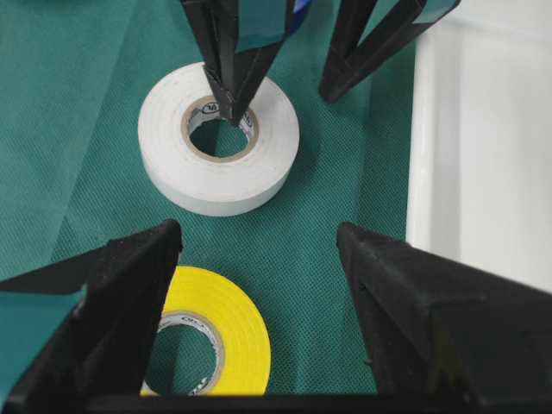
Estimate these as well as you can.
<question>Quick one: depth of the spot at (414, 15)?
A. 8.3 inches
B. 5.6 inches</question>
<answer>A</answer>
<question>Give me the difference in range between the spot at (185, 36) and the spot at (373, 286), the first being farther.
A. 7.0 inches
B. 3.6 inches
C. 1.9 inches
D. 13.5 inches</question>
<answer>A</answer>
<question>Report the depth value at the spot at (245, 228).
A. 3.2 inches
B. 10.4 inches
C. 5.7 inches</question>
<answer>B</answer>
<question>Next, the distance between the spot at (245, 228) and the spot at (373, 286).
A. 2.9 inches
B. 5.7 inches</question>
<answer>B</answer>
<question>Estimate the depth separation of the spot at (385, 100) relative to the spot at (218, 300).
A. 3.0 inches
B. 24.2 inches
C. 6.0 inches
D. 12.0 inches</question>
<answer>A</answer>
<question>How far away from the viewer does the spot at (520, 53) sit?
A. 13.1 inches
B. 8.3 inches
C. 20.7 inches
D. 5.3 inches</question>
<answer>A</answer>
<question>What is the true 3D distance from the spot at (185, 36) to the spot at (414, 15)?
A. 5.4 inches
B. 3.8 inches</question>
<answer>A</answer>
